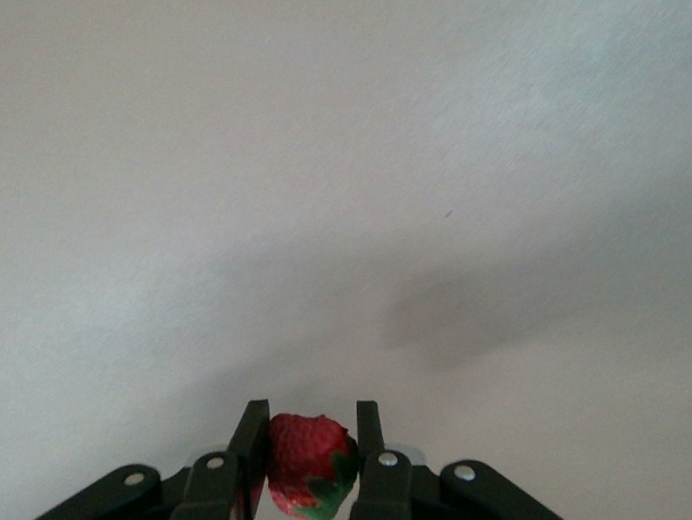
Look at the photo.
Operator: Tell me the distance between the camera and pixel x=603, y=113.
(A) 9.5 centimeters
(B) 19.9 centimeters
(C) 86.5 centimeters
(D) 41.5 centimeters
Robot: (B) 19.9 centimeters
Operator: What's the depth to pixel x=216, y=197?
(A) 10.7 centimeters
(B) 23.3 centimeters
Robot: (B) 23.3 centimeters
Operator: How far is pixel x=5, y=308 from me, looking through this camera?
(A) 26.2 centimeters
(B) 12.0 centimeters
Robot: (A) 26.2 centimeters
Operator: How much extra depth does pixel x=108, y=190 have over pixel x=448, y=71?
(A) 3.5 centimeters
(B) 7.7 centimeters
Robot: (A) 3.5 centimeters
Operator: From pixel x=166, y=9, how far is pixel x=108, y=190?
(A) 6.7 centimeters
(B) 15.0 centimeters
(C) 10.0 centimeters
(D) 22.5 centimeters
Robot: (C) 10.0 centimeters
Operator: Give me the depth of pixel x=209, y=34.
(A) 91.9 centimeters
(B) 187.4 centimeters
(C) 22.1 centimeters
(D) 45.1 centimeters
Robot: (C) 22.1 centimeters
Operator: How far back from the lens is pixel x=166, y=9?
(A) 22.2 centimeters
(B) 12.8 centimeters
(C) 38.6 centimeters
Robot: (A) 22.2 centimeters
